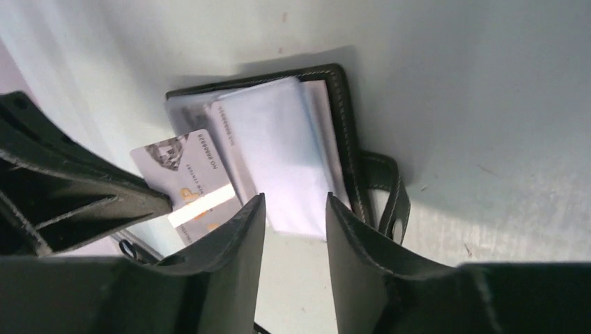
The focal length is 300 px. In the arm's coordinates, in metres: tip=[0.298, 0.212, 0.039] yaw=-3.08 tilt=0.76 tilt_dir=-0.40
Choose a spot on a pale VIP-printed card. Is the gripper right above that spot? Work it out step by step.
Pale VIP-printed card: pixel (179, 165)
Spot straight below the gripper: (311, 188)
Gap right in the picture ≈ -0.091 m
Gap up in the picture ≈ -0.012 m (as if seen from straight overhead; perspective puts the point's pixel above the landing spot)
Picture right, in the arm's axes = (cos(yaw), sin(yaw)) = (cos(-3.08), sin(-3.08)) = (-0.998, -0.062)
Picture up, in the arm's axes = (-sin(yaw), cos(yaw)) = (0.062, -0.998)
Move = gap right × picture right + gap up × picture up = -0.091 × (-0.998, -0.062) + (-0.012) × (0.062, -0.998) = (0.090, 0.018) m
Goal = tip + move = (0.298, 0.212) + (0.090, 0.018) = (0.388, 0.230) m
Distance to move = √(0.090² + 0.018²) = 0.092 m
Lined up (within 0.02 m)? 0.092 ≥ 0.02, so no
